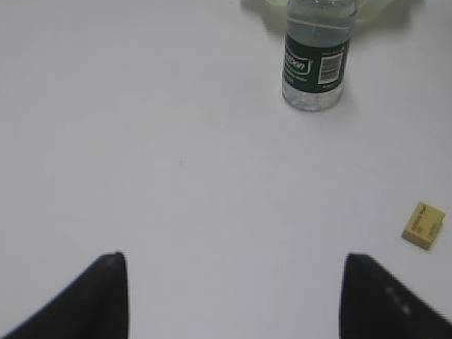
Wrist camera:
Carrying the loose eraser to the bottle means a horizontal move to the left in the frame.
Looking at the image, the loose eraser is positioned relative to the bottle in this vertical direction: down.
